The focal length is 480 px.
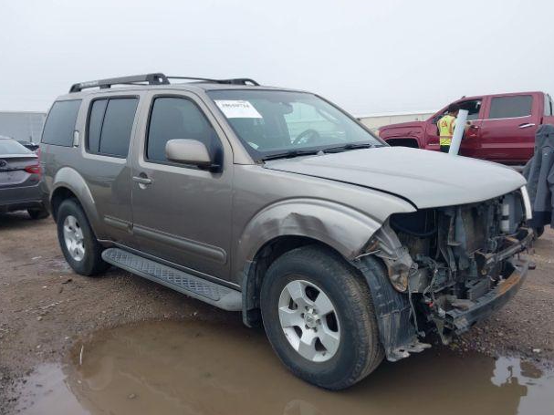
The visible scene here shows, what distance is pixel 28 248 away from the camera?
633cm

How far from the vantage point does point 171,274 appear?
380 centimetres

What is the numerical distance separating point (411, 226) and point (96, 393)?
7.12 ft

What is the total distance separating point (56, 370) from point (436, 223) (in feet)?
8.72

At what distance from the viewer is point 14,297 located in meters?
4.46

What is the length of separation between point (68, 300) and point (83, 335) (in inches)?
30.8

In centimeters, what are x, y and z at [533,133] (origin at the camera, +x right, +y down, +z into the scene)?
(491, -141, 924)

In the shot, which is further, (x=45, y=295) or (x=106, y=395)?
(x=45, y=295)

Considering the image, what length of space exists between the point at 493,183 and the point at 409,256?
852 millimetres

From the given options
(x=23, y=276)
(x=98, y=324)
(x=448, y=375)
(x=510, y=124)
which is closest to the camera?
(x=448, y=375)

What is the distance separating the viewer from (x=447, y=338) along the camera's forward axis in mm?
2688

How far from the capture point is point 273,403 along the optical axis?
2.81m

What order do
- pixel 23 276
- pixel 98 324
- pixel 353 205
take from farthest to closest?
pixel 23 276 → pixel 98 324 → pixel 353 205

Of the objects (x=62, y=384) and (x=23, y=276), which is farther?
(x=23, y=276)

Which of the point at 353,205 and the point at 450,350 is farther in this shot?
the point at 450,350

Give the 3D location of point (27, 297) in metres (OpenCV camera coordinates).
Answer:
(-2.33, 0.84, 4.45)

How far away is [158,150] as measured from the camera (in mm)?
3867

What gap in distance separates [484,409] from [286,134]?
2248 mm

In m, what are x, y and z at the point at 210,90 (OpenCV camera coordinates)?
(-0.51, -0.89, 3.67)

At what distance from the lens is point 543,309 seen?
391cm

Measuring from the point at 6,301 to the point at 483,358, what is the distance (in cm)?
404

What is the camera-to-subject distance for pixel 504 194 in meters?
2.98

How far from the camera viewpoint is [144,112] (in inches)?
159
